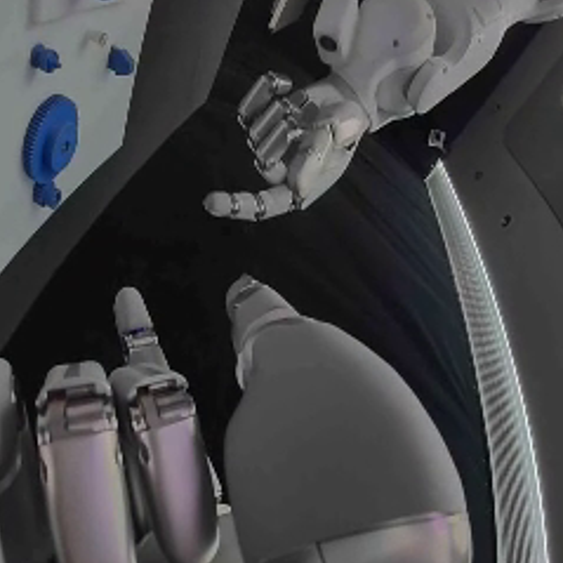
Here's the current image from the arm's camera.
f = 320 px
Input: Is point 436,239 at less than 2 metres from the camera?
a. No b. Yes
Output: a. No
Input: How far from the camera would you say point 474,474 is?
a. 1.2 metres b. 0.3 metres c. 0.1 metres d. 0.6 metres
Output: a. 1.2 metres
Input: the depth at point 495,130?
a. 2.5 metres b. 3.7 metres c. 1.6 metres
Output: a. 2.5 metres
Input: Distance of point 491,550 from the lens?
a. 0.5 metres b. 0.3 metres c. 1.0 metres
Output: c. 1.0 metres
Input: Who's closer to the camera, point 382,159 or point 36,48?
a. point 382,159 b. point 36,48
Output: b. point 36,48
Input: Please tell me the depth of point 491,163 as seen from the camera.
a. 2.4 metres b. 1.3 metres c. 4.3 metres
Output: a. 2.4 metres
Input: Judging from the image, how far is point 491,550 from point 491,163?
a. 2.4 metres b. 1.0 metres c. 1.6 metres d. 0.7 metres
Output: a. 2.4 metres
